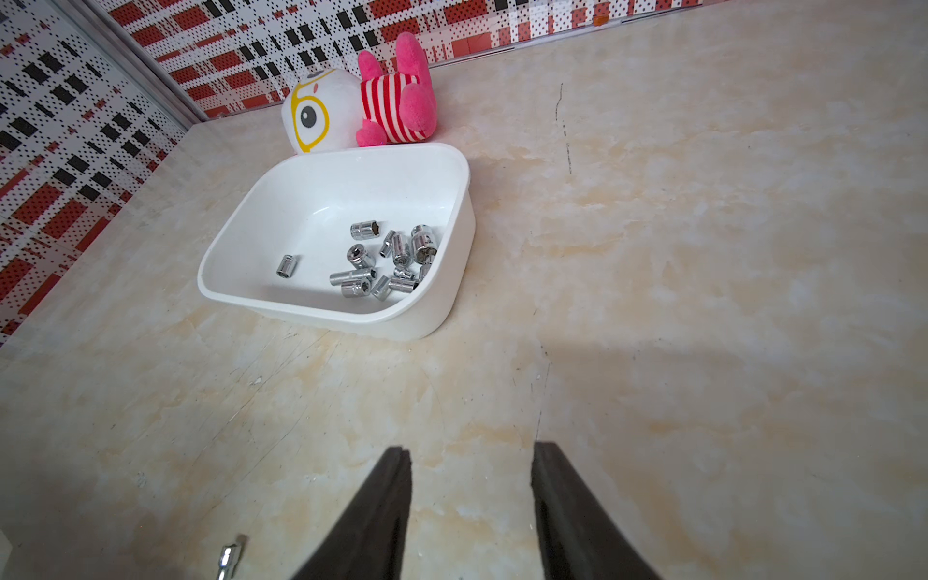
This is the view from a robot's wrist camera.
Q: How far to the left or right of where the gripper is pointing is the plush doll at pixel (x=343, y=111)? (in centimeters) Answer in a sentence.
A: I need to move sideways to line up with the plush doll at pixel (x=343, y=111), and the move is 14.4 centimeters left.
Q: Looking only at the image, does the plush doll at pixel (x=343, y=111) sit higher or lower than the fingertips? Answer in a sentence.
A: The plush doll at pixel (x=343, y=111) is higher in the image.
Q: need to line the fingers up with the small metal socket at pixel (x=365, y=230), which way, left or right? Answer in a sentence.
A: To bring the tool in line with the small metal socket at pixel (x=365, y=230), nudge it left.
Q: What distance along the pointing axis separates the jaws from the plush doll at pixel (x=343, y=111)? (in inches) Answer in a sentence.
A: The axial distance from the jaws to the plush doll at pixel (x=343, y=111) is 13.9 inches.
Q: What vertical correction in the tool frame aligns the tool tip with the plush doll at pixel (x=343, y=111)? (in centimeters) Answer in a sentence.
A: For the arm to point straight at the plush doll at pixel (x=343, y=111), its up/down shift in the gripper's frame is 8.8 centimeters up.
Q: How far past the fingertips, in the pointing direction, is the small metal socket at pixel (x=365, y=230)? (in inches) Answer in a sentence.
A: The approach depth from the fingertips to the small metal socket at pixel (x=365, y=230) is about 10.4 inches.
